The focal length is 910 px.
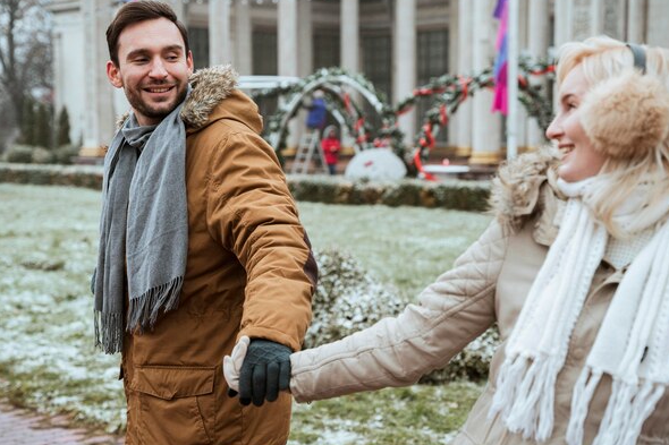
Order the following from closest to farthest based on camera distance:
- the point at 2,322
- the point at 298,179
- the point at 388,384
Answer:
the point at 388,384, the point at 2,322, the point at 298,179

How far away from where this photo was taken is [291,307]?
90.2 inches

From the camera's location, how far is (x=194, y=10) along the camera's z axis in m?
36.7

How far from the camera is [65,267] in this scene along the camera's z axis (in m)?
11.1

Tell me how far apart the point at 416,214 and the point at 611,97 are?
14.1 m

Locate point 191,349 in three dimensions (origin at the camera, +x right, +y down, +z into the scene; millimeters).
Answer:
(-419, 371, 2650)

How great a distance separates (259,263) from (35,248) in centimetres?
1105

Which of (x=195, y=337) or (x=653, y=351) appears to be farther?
(x=195, y=337)

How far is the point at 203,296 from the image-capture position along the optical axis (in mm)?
2687

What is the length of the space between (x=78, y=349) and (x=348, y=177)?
39.9ft

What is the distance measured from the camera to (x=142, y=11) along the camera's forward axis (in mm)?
2755

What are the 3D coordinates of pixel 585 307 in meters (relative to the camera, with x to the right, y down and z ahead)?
(0.51, 0.17, 1.85)

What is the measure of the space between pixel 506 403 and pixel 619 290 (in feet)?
1.13

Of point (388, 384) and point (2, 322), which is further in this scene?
point (2, 322)

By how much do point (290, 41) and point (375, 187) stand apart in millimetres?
12745

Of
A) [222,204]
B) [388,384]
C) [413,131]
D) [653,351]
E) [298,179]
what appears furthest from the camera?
[413,131]

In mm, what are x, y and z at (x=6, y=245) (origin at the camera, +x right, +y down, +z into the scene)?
(-4752, 328, 13122)

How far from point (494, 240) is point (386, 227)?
40.4 ft

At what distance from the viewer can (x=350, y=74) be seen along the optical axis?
20.2 metres

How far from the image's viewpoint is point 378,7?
37.0 meters

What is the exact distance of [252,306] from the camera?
2.28 metres

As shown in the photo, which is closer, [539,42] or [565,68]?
[565,68]

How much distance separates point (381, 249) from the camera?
38.5ft
